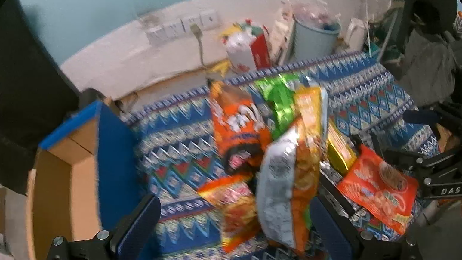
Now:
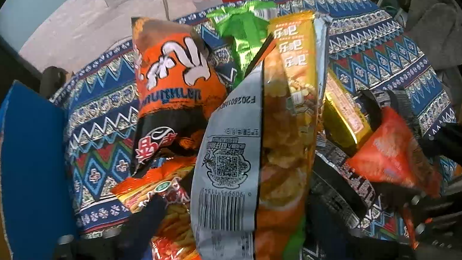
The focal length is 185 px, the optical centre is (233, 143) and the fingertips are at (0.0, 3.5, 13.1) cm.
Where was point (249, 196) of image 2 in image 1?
[289, 181]
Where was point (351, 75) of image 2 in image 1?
[347, 122]
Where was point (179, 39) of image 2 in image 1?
[248, 104]
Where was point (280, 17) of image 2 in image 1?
[301, 89]
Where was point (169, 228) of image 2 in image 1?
[240, 208]
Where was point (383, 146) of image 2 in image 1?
[360, 173]
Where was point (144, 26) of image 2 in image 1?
[221, 89]
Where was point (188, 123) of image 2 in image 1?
[254, 151]
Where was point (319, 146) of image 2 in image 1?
[323, 169]
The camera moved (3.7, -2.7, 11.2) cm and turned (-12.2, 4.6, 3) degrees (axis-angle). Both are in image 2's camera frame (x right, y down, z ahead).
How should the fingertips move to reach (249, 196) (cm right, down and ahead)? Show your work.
Same point in image 1: (289, 181)
Lens distortion: small
Without the rotation = (289, 181) rotated by (12.2, -4.6, -3) degrees = (273, 138)
Shift in y = 138 - 196 = -58 px
Pixels from centre = 138 - 143 = -5 px
Depth = (focal length · move down - pixels from centre · move ahead) / shift = (185 · (-2.7) - (-5) · 11.2) / (-58) = (-499.5 - (-56)) / (-58) = -443.5 / (-58) = 7.6 cm
Right of the camera = (x - centre x) · depth / focal length = (249 - 233) · 7.6 / 185 = 0.7 cm
Down from the camera = (y - centre y) · depth / focal length = (196 - 143) · 7.6 / 185 = 2.2 cm
Offset = (right, down, depth) - fingertips = (0.7, 2.2, 7.6) - (0.0, 3.5, 13.1) = (0.7, -1.3, -5.5) cm
Between the fingers? no
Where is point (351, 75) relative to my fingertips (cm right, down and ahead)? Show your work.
Same point in image 1: (347, 122)
Lens distortion: large, but it mostly cancels out here
Without the rotation = (347, 122) rotated by (12.2, -4.6, -3) degrees = (330, 77)
Shift in x = 330 - 351 = -21 px
Pixels from centre = 330 - 233 = 97 px
Depth = (focal length · move right - pixels from centre · move ahead) / shift = (185 · 3.7 - 97 · 11.2) / (-21) = (684.5 - 1086.4) / (-21) = -401.9 / (-21) = 19.1 cm
Right of the camera ≈ 15.0 cm
Down from the camera ≈ -8.7 cm
Offset = (right, down, depth) - fingertips = (15.0, -8.7, 19.1) - (0.0, 3.5, 13.1) = (15.0, -12.2, 6.0) cm
Between the fingers? no
